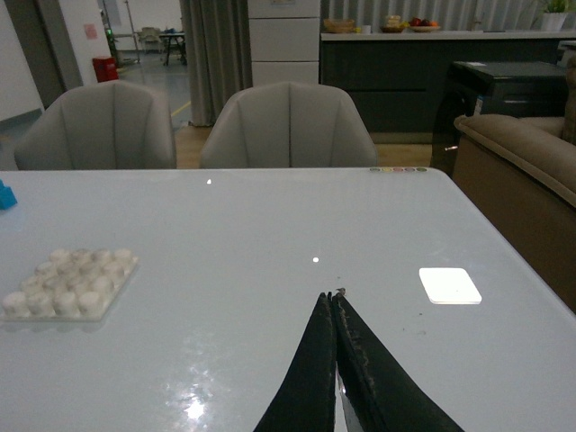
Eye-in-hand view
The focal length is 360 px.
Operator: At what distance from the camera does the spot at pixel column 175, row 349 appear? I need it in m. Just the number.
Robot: 0.415
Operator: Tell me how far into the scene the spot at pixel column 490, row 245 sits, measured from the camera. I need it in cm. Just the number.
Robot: 59.1
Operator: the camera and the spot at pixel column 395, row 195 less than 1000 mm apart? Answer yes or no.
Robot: yes
